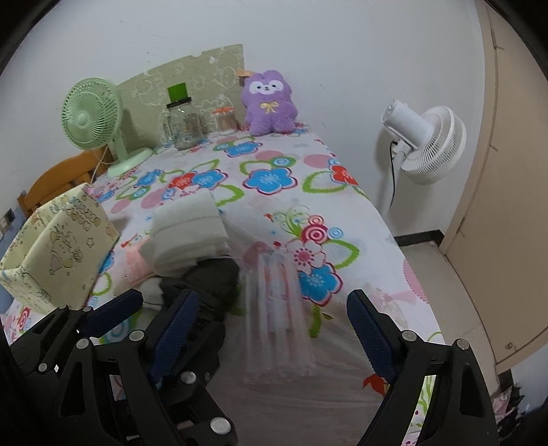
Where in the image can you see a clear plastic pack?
(277,309)

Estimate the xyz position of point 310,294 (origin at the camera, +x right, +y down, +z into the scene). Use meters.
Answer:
(0.031, 0.048, 0.165)

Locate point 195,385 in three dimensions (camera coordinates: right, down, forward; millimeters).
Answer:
(-33, 64, 69)

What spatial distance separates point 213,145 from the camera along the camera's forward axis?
1.620ft

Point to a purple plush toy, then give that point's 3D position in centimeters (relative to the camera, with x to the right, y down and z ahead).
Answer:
[269, 103], at (-0.8, -33.5, 46.3)

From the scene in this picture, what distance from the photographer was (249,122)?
49.9cm

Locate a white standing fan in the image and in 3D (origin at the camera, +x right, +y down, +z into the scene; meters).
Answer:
(425,144), at (0.455, -0.269, 0.463)

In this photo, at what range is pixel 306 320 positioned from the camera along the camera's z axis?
148 mm

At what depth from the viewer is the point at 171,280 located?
14.1cm

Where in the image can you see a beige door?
(507, 206)

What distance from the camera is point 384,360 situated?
6.5 cm

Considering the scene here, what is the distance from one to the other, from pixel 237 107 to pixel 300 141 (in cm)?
29.4

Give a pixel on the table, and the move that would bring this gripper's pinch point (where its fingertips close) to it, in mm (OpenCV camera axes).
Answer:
[274,154], offset (3, -191, 257)

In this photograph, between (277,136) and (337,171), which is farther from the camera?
(277,136)

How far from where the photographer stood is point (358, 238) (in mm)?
205

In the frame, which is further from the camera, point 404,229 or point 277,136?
point 404,229

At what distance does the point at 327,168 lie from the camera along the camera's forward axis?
324 millimetres

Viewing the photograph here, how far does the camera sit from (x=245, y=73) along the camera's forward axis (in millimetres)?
486

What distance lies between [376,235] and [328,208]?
6.7cm

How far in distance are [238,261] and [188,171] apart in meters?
0.280

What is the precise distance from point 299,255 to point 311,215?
61 mm

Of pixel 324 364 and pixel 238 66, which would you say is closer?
pixel 324 364
